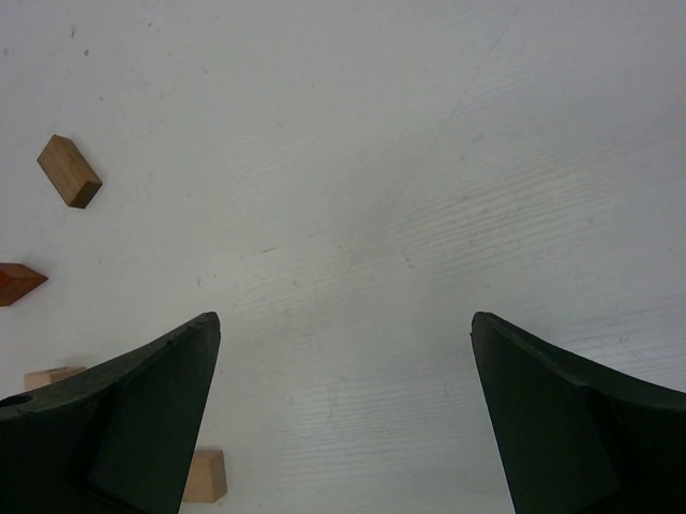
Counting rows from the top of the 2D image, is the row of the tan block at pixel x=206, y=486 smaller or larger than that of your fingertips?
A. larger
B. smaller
A. larger
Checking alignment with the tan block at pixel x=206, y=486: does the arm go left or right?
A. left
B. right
A. left
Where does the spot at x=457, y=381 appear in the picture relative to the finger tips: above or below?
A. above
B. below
B. below
